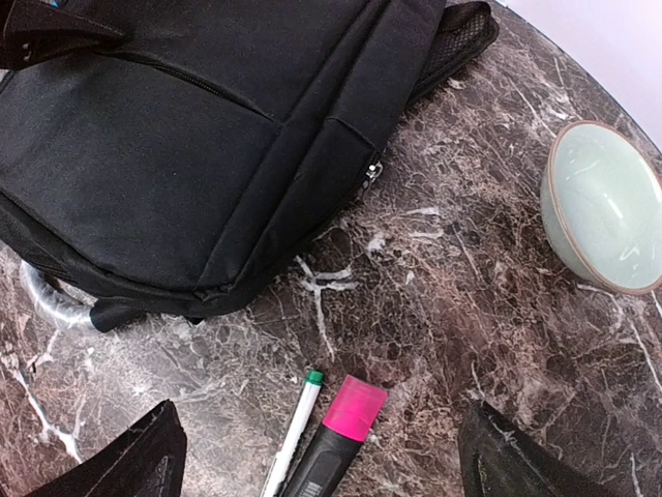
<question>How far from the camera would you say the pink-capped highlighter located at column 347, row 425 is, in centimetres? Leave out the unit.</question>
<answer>18.1</answer>
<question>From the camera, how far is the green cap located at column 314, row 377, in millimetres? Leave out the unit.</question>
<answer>196</answer>
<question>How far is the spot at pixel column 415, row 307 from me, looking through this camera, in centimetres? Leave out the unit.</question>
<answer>21.6</answer>
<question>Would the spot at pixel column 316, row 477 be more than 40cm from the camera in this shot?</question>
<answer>No</answer>
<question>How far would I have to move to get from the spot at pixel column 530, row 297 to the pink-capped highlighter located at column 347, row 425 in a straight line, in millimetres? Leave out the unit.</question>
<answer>150</answer>
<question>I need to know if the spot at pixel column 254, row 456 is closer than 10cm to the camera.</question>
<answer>No</answer>
